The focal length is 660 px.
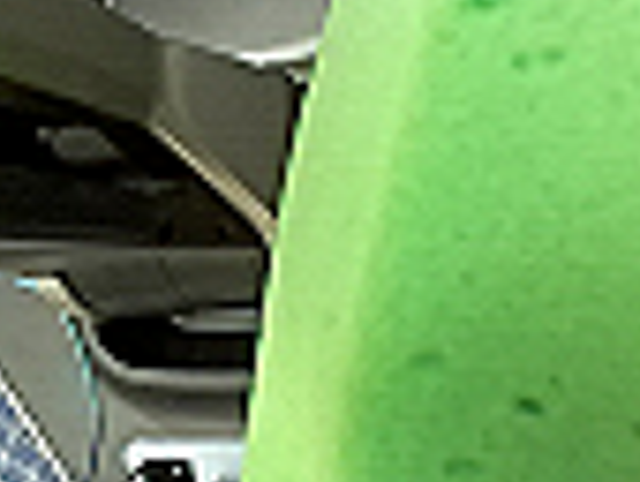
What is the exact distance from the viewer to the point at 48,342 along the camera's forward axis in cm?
45.8

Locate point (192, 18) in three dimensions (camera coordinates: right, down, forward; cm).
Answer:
(-8.2, -14.2, 42.9)

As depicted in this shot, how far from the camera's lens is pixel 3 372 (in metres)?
0.477

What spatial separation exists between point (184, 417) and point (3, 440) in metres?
0.662

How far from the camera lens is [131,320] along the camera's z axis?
0.453 metres

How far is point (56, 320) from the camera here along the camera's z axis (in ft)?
1.493

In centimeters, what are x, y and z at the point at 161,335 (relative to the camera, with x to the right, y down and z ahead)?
(-11.1, 6.6, 45.5)

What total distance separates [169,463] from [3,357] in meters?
0.152

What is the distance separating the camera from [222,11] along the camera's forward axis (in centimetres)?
42.1

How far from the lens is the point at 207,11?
0.425 meters

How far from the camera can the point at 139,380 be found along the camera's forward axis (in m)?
0.409

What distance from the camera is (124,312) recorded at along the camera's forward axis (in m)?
0.370

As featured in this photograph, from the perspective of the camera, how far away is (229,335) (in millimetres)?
440

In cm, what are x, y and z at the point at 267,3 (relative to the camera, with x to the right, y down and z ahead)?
(-3.2, -14.5, 41.0)
